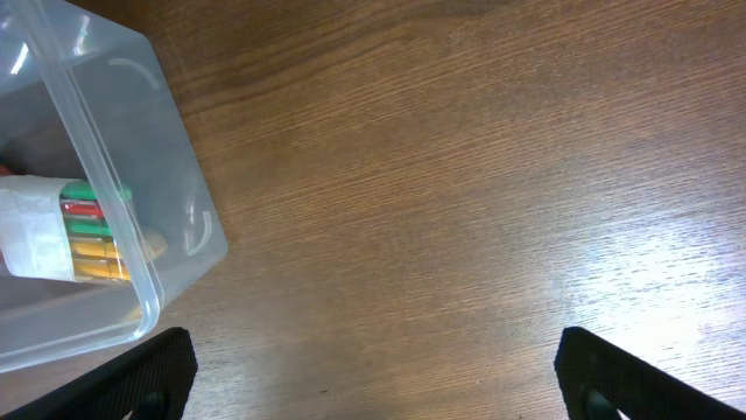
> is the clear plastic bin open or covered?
open at the top
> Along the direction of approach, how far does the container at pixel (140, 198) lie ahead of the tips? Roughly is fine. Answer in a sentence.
Depth-wise, along the approach, the container at pixel (140, 198) lies in front of the fingers by 0.11 meters.
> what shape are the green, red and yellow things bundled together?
thin cylinders
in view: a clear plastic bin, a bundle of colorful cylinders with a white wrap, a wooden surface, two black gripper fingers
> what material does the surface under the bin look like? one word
wood
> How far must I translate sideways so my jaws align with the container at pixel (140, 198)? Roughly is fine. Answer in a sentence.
Laterally, the container at pixel (140, 198) lies away from the gripper tips by 0.12 meters to the left.
